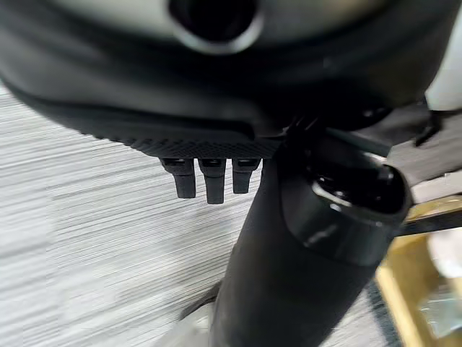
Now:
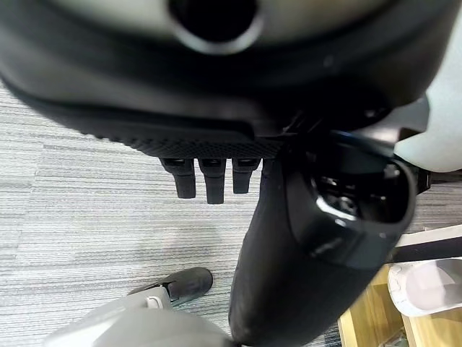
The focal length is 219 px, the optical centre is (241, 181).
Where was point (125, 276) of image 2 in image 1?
[171, 300]
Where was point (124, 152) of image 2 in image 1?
[132, 182]
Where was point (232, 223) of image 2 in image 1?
hidden
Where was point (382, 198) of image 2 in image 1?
on the gripper
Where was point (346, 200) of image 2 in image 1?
on the gripper
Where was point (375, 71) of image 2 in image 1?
on the gripper
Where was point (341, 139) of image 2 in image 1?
on the gripper
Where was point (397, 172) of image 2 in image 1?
on the gripper
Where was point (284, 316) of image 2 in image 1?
on the gripper
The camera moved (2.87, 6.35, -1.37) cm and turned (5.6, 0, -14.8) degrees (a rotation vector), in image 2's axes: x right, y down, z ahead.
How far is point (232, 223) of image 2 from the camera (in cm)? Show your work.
Same point in image 1: hidden, so can't triangulate
Depth by eye ≈ 59.9 cm
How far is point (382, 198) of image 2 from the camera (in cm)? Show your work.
Same point in image 1: it moves with the camera, so can't triangulate
Depth by eye ≈ 5.5 cm
